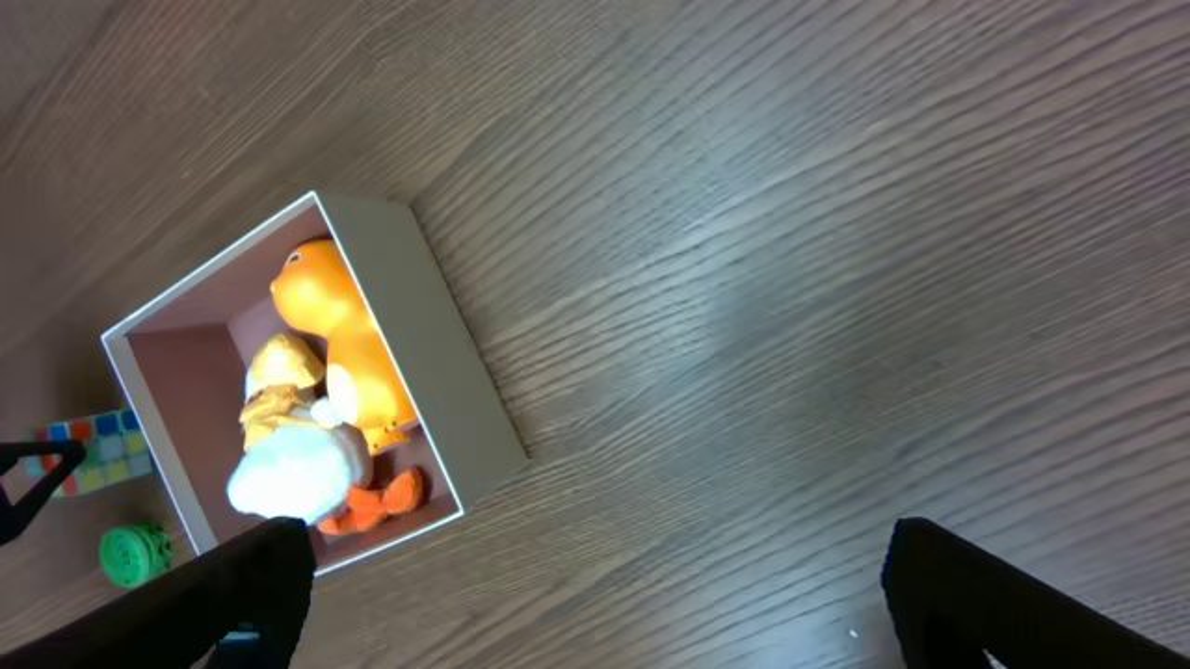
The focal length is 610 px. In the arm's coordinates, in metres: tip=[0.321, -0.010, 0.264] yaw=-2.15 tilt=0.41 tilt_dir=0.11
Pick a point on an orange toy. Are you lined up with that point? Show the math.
Orange toy: at (317, 294)
Going straight down, the gripper lands at: (716, 339)
Gap right in the image ≈ -0.231 m
Gap up in the image ≈ 0.024 m
Image right, in the arm's axes = (cos(yaw), sin(yaw)) = (cos(-2.15), sin(-2.15)) = (-0.547, -0.837)
Image up, in the arm's axes = (-sin(yaw), cos(yaw)) = (0.837, -0.547)
Move = gap right · image right + gap up · image up = -0.231 · (-0.547, -0.837) + 0.024 · (0.837, -0.547) = (0.146, 0.180) m
Goal = tip + move = (0.321, -0.010) + (0.146, 0.180) = (0.467, 0.170) m
Distance to move = √(0.146² + 0.180²) = 0.232 m
Lined up (within 0.02 m)? 0.232 ≥ 0.02, so no
